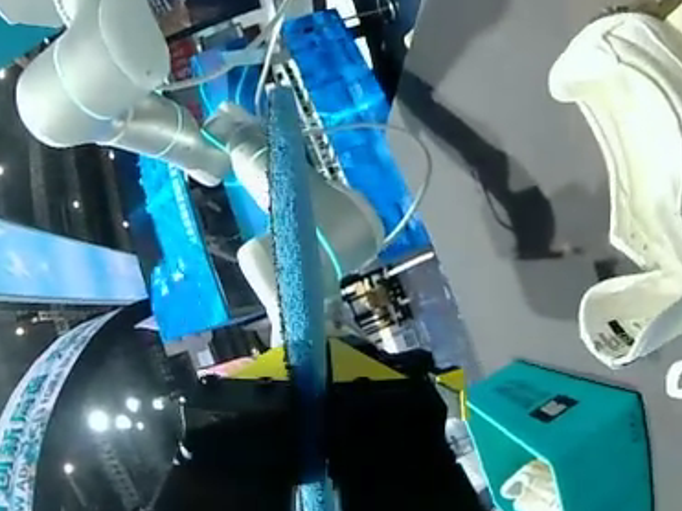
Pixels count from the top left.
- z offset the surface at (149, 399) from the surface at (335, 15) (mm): 2986
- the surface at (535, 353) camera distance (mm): 613
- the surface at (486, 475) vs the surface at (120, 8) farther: surface at (486, 475)
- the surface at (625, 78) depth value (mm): 161
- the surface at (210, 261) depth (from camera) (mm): 2299
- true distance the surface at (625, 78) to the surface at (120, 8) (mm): 441
